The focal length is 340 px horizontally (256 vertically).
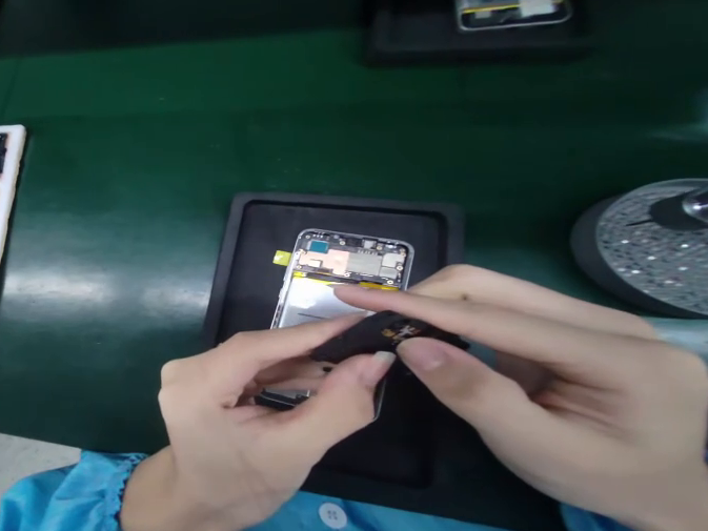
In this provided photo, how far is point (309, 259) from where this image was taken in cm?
27.2

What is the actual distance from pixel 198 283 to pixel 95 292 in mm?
88

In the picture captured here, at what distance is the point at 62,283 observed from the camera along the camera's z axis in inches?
8.54

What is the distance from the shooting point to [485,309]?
173 mm

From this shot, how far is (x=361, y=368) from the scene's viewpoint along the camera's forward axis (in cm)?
15.9

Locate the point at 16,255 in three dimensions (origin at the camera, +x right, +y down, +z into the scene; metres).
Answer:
(-0.272, -0.012, 0.210)

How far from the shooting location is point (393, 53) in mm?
356

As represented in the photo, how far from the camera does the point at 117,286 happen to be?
23.1 centimetres

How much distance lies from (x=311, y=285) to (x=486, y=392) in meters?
0.136

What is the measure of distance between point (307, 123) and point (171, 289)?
226 mm

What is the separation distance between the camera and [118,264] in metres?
0.236

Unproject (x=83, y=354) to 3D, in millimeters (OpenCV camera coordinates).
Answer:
(-189, 97, 210)

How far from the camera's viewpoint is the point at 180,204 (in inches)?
10.45

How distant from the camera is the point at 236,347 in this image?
142 millimetres

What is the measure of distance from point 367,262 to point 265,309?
0.083 metres

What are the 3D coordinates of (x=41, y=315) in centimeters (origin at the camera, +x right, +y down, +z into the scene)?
(-23.2, 5.9, 20.5)
